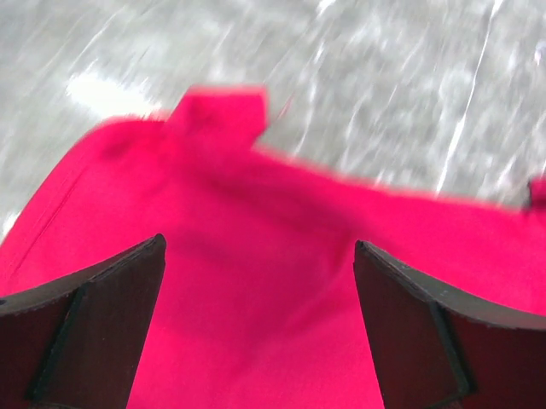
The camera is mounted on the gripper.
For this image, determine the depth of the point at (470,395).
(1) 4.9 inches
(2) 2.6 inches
(2) 2.6 inches
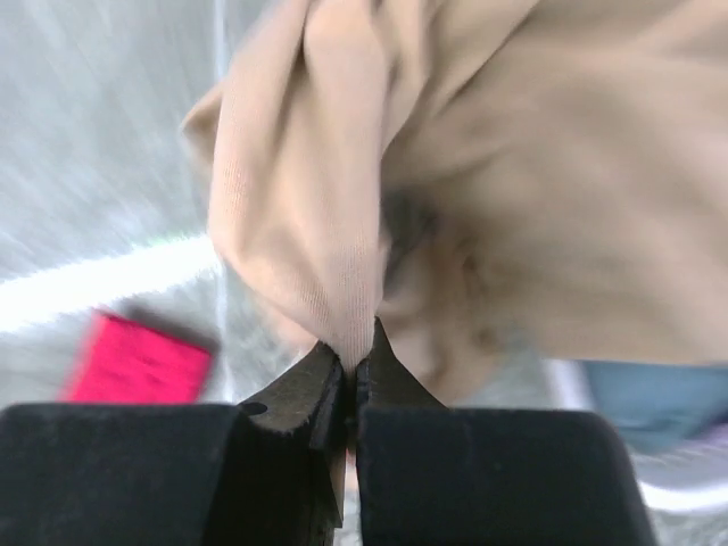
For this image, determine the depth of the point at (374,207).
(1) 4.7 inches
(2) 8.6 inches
(1) 4.7 inches
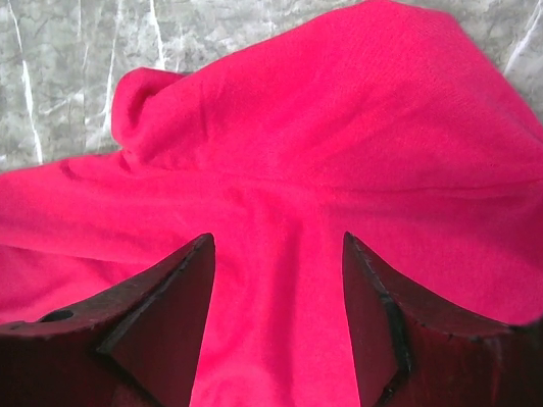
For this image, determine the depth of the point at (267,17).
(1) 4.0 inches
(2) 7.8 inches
(2) 7.8 inches
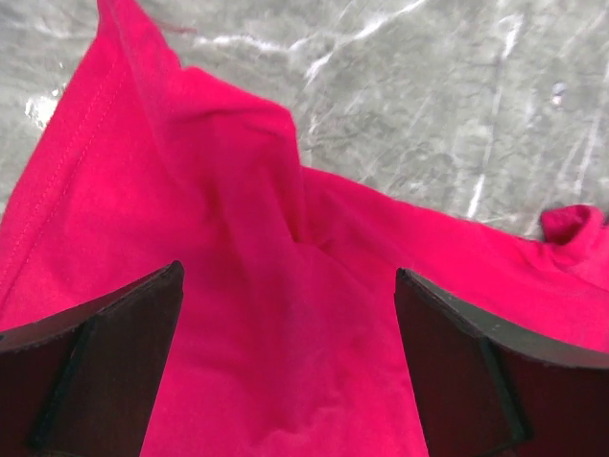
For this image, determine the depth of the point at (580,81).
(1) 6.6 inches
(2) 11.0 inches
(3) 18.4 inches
(2) 11.0 inches
